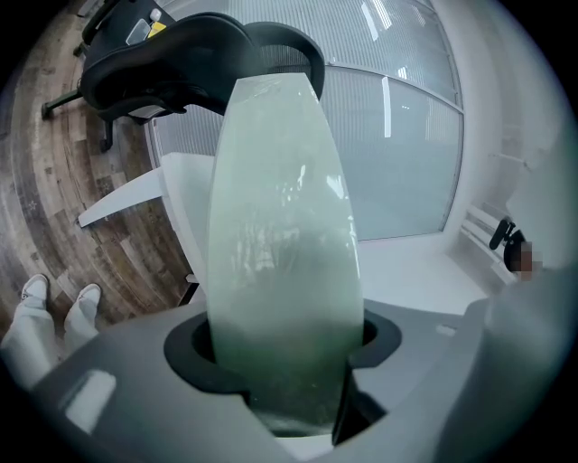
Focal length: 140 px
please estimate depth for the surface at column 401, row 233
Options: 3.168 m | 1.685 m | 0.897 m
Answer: 0.897 m
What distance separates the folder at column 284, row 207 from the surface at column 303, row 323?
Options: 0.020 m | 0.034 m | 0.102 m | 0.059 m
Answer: 0.059 m
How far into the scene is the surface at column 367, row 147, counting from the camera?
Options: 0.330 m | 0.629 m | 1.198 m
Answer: 0.629 m
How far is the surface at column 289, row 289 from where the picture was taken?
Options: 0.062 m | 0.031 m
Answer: 0.062 m
